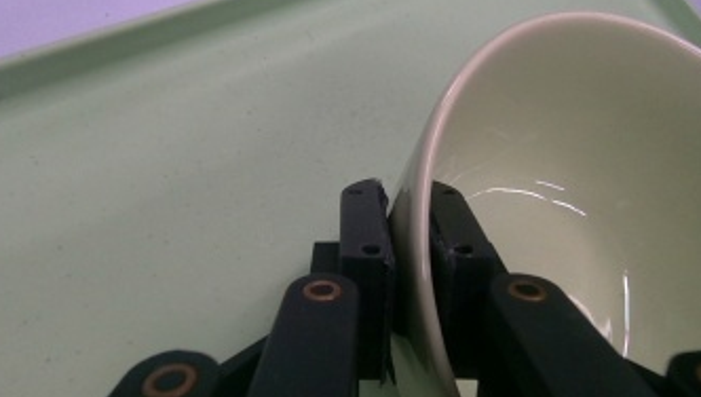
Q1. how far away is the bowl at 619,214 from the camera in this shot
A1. approx. 0.161 metres

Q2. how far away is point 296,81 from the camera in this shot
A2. approx. 0.150 metres

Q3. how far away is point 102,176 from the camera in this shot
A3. approx. 0.118 metres

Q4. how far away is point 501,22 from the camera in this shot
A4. approx. 0.197 metres

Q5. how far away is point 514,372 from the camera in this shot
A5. approx. 0.061 metres

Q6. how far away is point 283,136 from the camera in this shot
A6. approx. 0.141 metres

